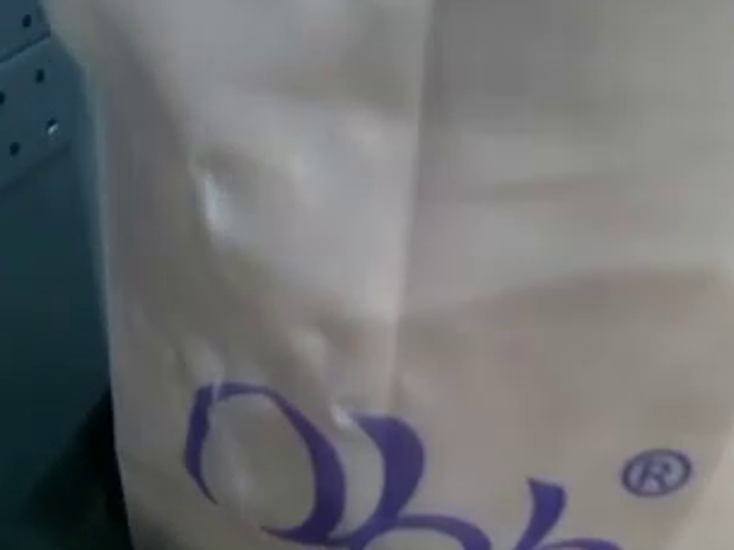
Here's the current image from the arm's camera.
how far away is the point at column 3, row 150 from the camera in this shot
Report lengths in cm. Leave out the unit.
34.7
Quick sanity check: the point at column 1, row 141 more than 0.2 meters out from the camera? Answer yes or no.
yes
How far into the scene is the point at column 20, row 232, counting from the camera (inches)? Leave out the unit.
13.2
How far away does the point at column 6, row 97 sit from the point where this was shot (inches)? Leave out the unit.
13.4
